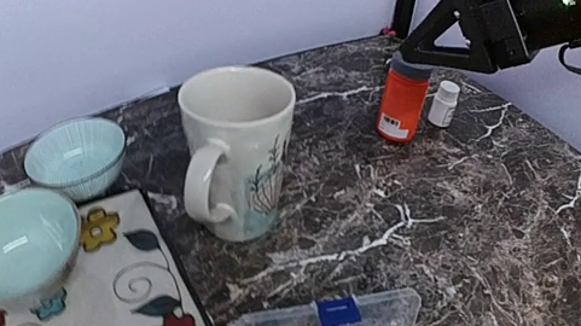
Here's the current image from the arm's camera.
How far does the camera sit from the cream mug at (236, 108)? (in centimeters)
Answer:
36.7 centimeters
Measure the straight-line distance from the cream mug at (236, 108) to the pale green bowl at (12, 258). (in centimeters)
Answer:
24.1 centimeters
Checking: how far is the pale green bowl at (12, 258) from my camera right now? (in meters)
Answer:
0.315 meters
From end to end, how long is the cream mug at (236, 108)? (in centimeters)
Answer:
15.7 centimeters
